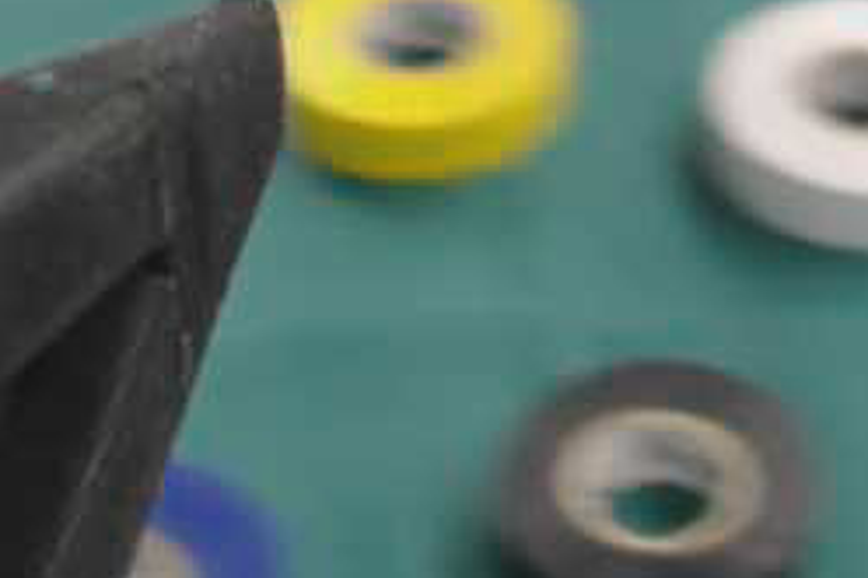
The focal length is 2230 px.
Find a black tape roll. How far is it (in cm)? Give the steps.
Pixel: (656, 488)
Edges: (495, 513), (813, 513)
Apparent size = 813 - 495 = 318 px
Real size ~ 6.5 cm
Depth = focal length * real size / apparent size = 2230 * 6.5 / 318 = 45.6 cm
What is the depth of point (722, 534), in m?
0.452
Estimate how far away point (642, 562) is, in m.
0.444
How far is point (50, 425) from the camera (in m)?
0.136
